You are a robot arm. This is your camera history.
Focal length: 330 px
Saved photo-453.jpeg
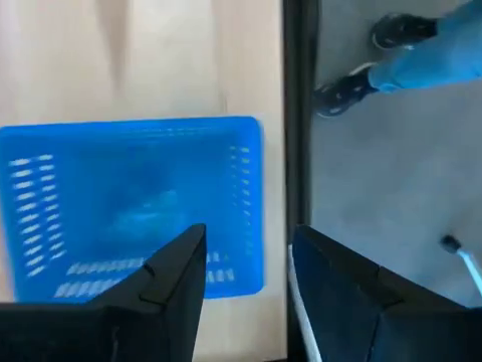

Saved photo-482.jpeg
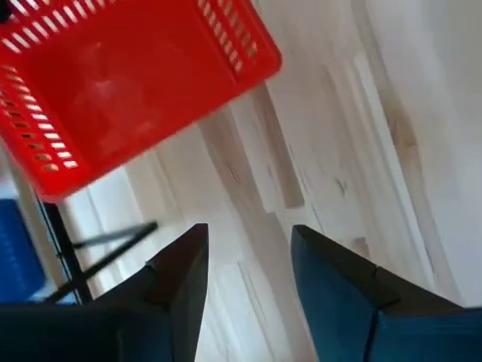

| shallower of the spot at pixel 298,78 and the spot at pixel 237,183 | spot at pixel 298,78 |
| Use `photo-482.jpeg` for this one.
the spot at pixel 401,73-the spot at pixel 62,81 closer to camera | spot at pixel 62,81 |
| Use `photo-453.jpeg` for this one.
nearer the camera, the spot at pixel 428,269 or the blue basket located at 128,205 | blue basket located at 128,205 |
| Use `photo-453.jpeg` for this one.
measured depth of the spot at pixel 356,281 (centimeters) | 6.9 |
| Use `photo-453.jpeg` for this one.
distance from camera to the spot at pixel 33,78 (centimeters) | 22.2 |
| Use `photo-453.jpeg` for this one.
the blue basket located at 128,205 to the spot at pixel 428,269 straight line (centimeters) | 116.5 |
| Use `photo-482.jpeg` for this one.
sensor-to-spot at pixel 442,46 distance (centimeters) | 24.0 |
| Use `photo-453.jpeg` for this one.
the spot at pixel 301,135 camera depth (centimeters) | 26.3 |
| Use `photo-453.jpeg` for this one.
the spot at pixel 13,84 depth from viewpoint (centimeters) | 22.0 |
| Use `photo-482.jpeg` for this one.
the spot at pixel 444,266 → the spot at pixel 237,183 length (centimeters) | 19.9 |
